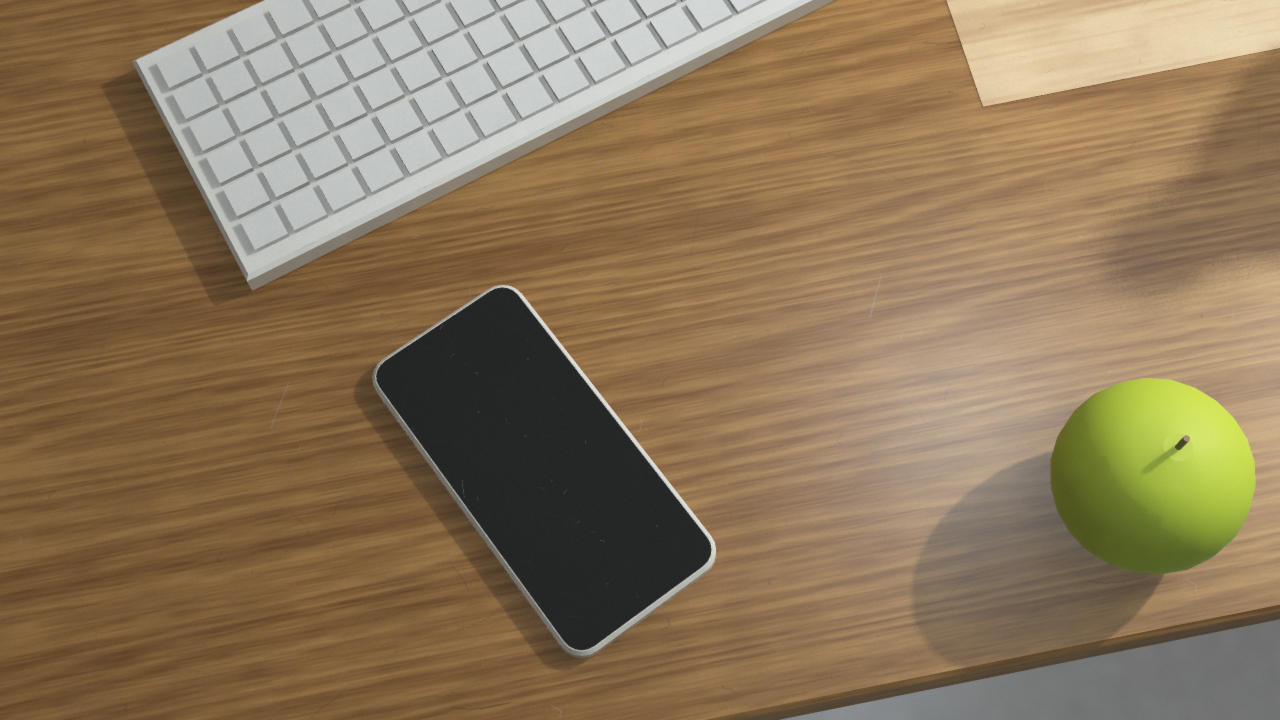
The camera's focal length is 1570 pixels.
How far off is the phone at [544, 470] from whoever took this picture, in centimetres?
66.0 cm
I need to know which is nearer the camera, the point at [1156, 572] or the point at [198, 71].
The point at [1156, 572]
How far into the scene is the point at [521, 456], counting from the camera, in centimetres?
66.3 cm
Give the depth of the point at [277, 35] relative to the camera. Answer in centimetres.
73.5 cm
